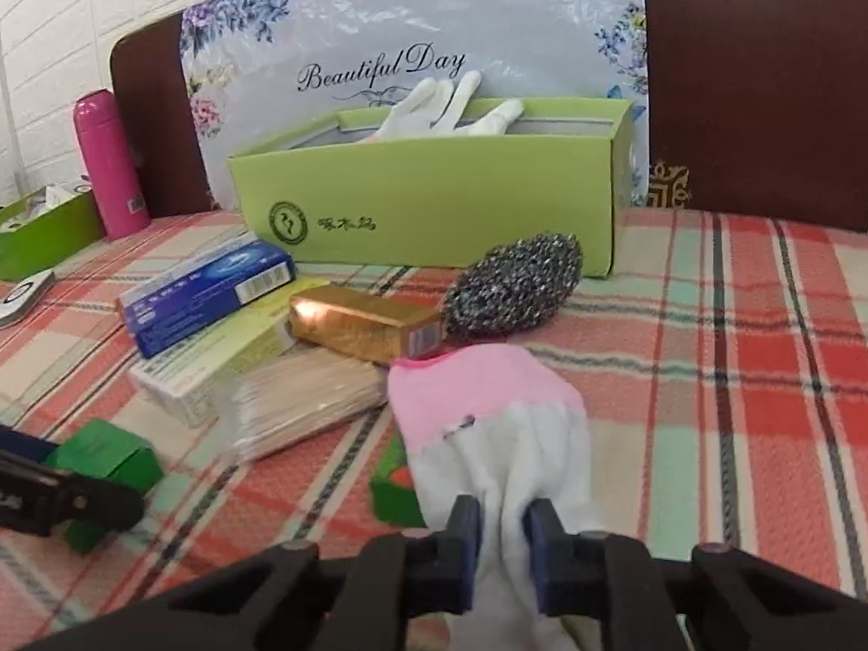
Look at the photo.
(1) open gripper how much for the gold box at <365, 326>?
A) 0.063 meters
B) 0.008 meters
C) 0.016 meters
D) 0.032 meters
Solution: D
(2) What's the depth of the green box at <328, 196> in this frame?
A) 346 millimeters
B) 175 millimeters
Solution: A
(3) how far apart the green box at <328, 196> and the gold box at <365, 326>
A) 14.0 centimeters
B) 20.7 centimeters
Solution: A
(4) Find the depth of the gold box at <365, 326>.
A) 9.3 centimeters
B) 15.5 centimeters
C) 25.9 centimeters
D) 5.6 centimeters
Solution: C
